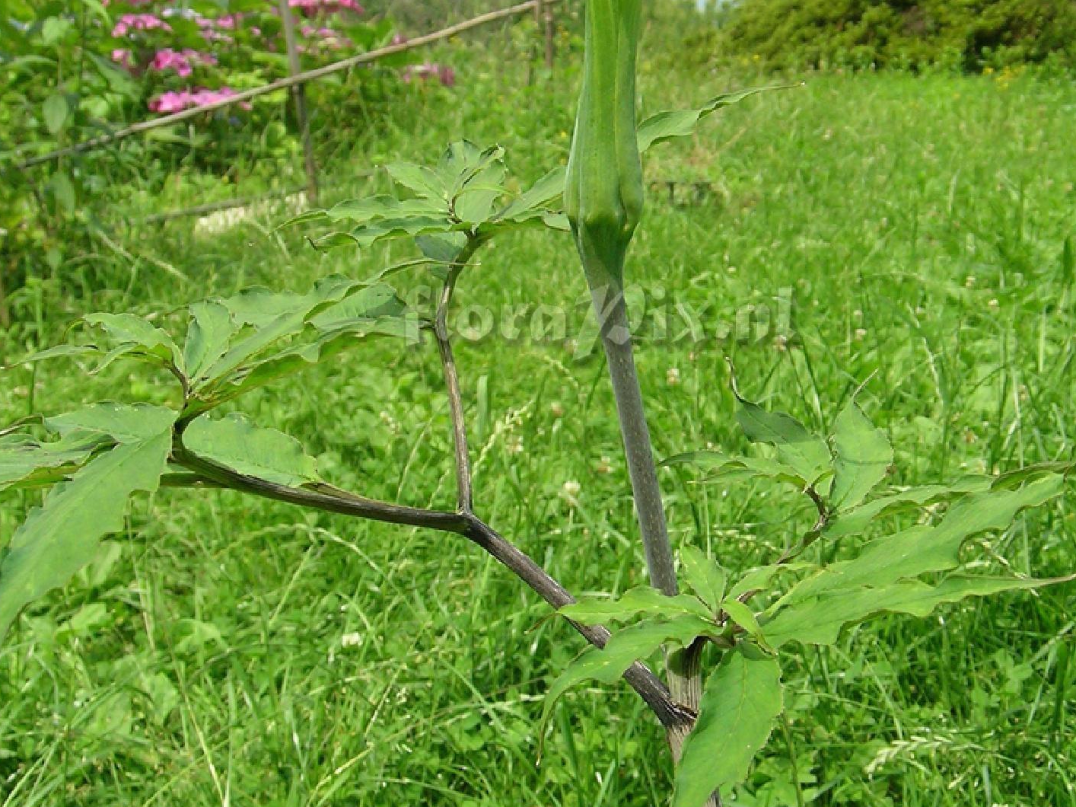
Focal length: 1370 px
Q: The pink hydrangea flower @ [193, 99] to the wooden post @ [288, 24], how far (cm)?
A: About 30 cm
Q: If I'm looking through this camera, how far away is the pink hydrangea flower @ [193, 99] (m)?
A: About 2.86 m
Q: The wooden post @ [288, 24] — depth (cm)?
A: About 272 cm
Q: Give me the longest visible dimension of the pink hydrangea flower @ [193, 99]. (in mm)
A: About 206 mm
